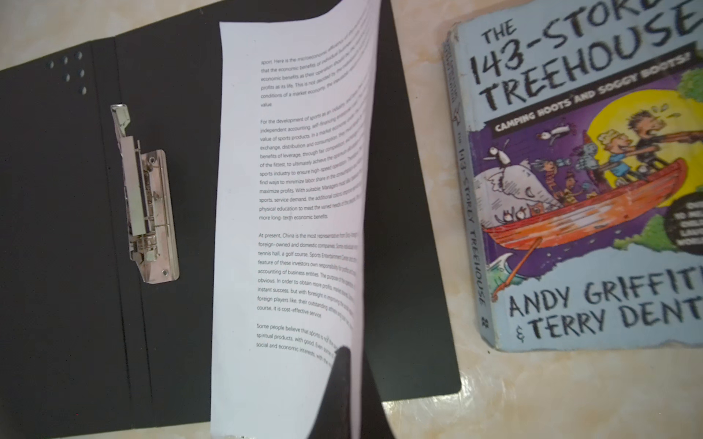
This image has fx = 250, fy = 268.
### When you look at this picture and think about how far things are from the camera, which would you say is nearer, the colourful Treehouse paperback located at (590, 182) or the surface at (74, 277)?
The colourful Treehouse paperback located at (590, 182) is closest.

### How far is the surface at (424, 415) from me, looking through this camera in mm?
Approximately 170 millimetres.

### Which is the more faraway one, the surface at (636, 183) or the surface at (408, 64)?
The surface at (408, 64), by depth.

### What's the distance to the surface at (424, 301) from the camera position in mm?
It's roughly 171 millimetres from the lens.

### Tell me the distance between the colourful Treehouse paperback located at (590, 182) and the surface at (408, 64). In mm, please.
Somewhere around 134 millimetres.

